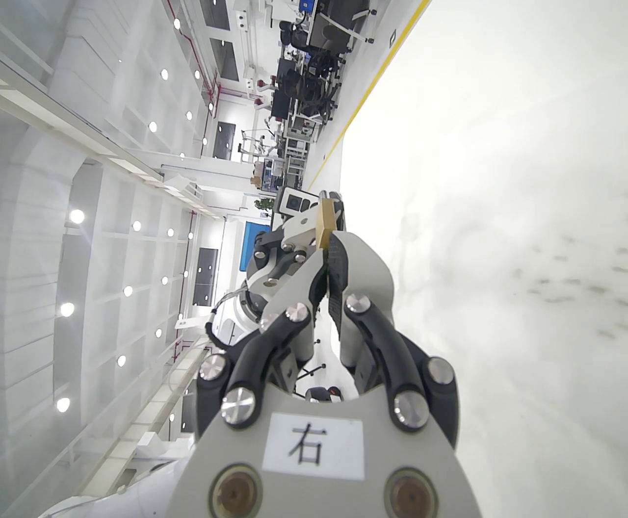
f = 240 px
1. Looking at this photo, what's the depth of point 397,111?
That's 36.7 cm.
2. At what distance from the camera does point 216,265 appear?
The depth is 590.7 cm.
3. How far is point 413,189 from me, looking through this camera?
Somewhere near 30.6 cm.
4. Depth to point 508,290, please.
17.1 cm or so.
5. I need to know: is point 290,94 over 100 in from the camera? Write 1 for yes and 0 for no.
1
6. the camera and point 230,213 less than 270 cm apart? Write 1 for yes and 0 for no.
0
